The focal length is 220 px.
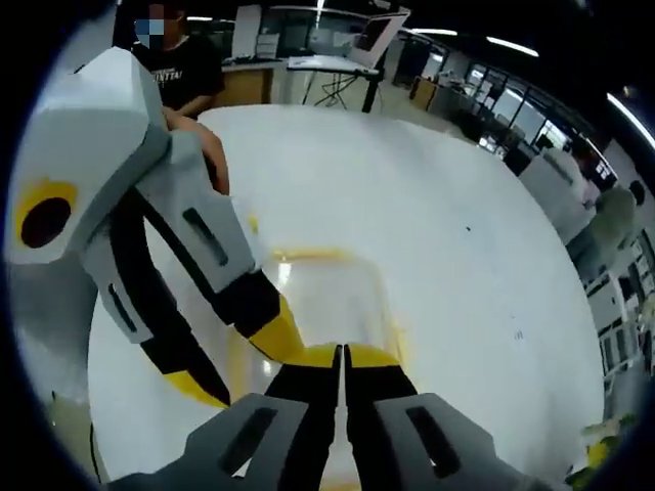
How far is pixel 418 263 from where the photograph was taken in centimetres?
27.1

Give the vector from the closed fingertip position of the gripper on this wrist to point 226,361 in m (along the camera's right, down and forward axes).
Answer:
(-0.112, 0.049, 0.035)

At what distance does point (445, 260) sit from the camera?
0.932ft

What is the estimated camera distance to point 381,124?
0.56 meters

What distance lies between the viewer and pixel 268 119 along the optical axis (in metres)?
0.46

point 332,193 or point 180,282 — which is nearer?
point 180,282

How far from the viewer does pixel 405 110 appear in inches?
131.83

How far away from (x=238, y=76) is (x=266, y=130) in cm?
137.1

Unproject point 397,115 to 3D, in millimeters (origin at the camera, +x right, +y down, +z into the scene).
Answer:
(1019, -2221, 2999)

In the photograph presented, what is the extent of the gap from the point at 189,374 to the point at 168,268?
18.0 centimetres

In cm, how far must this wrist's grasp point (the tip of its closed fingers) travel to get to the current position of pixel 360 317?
9.0

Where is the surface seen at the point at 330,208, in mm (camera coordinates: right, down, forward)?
(-8, -57, 300)

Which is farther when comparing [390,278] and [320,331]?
[390,278]

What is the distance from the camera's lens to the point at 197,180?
63 mm

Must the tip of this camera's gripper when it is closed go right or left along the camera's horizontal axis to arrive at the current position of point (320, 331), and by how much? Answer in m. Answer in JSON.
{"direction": "left", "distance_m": 0.026}

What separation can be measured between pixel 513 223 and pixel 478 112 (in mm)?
5075

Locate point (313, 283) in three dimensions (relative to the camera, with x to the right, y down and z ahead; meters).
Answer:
(-0.024, 0.037, 0.228)

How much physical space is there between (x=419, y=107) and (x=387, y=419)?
5294mm

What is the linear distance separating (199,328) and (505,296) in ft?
1.37

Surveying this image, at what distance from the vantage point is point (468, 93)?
3.42m

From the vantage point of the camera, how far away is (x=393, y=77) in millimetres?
4173

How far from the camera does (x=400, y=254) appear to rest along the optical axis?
0.28 m

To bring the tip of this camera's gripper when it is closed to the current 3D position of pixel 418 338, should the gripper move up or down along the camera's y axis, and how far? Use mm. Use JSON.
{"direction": "down", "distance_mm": 42}

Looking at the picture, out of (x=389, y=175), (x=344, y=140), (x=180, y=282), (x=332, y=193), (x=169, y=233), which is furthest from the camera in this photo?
(x=344, y=140)

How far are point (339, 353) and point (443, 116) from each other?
538.9 cm

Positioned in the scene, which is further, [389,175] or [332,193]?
[389,175]

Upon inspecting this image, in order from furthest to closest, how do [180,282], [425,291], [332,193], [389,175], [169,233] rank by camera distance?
[389,175] → [332,193] → [425,291] → [180,282] → [169,233]
